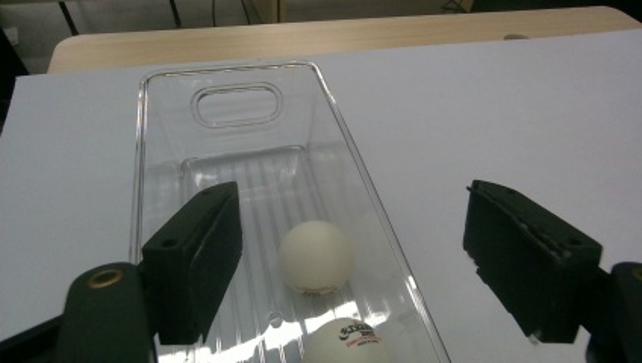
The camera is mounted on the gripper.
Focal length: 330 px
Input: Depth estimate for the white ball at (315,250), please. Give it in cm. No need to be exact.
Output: 16 centimetres
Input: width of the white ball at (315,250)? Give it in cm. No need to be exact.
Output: 4 centimetres
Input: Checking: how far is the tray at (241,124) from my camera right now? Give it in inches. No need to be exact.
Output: 9 inches
